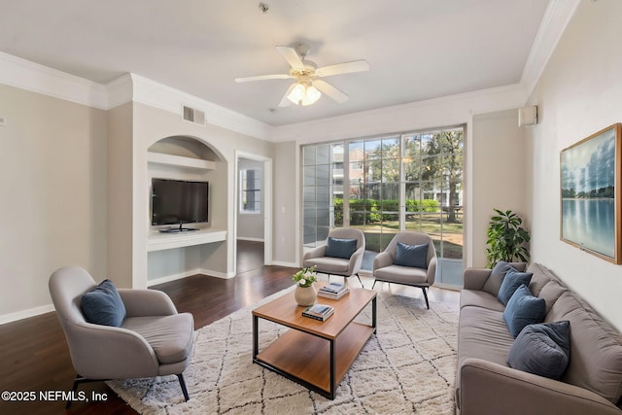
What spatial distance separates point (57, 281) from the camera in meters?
1.85

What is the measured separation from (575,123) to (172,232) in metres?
4.91

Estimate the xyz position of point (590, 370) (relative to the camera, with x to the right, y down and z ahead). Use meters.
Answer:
(1.25, 0.73, 1.22)

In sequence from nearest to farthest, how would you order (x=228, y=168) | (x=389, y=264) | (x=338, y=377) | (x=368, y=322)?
(x=338, y=377)
(x=368, y=322)
(x=389, y=264)
(x=228, y=168)

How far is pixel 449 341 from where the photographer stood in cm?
262

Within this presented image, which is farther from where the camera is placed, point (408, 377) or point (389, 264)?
point (389, 264)

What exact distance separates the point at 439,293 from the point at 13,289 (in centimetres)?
539

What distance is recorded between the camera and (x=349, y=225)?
527cm

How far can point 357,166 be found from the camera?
204 inches

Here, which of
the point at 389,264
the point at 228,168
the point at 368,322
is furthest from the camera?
the point at 228,168

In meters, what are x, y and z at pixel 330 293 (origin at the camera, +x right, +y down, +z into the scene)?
(0.19, 0.83, 2.67)

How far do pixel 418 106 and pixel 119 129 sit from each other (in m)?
4.44

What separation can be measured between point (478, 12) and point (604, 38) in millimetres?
1010

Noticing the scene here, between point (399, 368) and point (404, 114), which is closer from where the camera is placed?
point (399, 368)

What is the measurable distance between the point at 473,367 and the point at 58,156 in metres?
4.70

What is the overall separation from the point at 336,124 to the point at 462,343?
420cm

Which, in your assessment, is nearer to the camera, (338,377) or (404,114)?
(338,377)

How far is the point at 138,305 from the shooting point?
228 centimetres

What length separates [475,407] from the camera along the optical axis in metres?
1.33

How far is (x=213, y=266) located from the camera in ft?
16.5

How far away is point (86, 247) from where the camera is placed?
3.67 meters

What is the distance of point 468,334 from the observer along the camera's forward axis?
1965 millimetres

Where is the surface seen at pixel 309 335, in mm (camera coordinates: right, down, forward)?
(-14, 1218, 2607)
